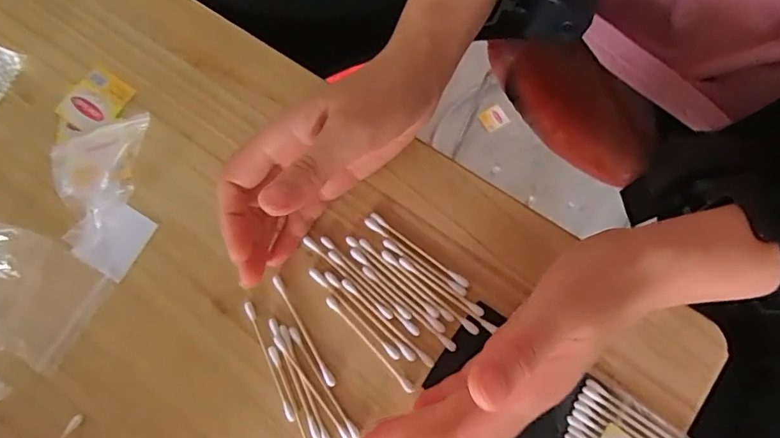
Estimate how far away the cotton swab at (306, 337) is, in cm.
29.7
